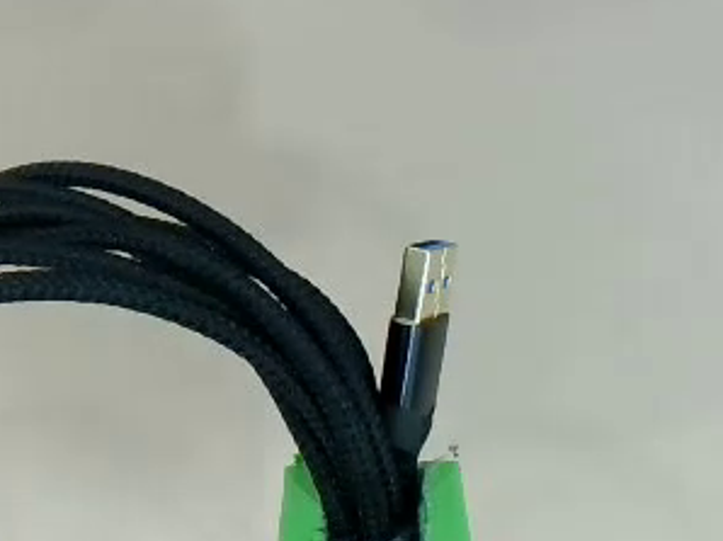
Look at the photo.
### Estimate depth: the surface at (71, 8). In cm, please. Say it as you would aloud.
twenty-seven centimetres

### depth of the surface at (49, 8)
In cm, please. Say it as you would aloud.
twenty-seven centimetres

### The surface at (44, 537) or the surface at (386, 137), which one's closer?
the surface at (386, 137)

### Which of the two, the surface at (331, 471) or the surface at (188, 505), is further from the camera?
the surface at (188, 505)

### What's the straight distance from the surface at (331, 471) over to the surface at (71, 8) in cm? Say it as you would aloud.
twenty centimetres

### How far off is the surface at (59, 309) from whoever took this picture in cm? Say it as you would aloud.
thirty centimetres

